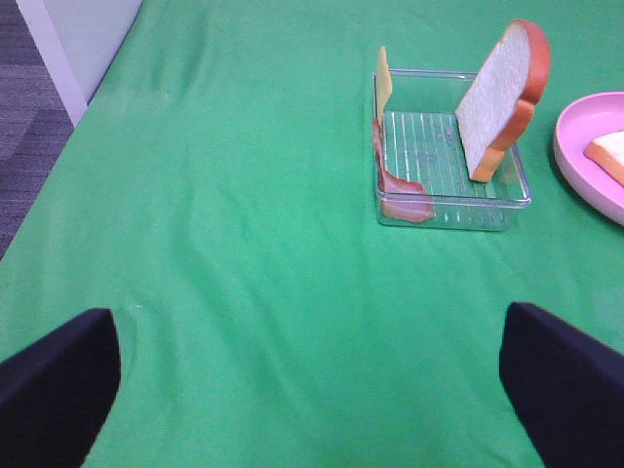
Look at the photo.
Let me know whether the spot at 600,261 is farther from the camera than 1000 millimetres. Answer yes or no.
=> No
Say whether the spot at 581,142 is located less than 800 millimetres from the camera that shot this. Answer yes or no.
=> Yes
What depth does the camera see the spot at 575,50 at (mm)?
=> That's 665 millimetres.
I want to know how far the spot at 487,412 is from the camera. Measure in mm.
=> Its depth is about 352 millimetres.
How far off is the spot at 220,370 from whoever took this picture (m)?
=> 0.368 metres, roughly.
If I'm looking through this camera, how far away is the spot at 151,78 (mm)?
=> Its depth is about 606 millimetres.
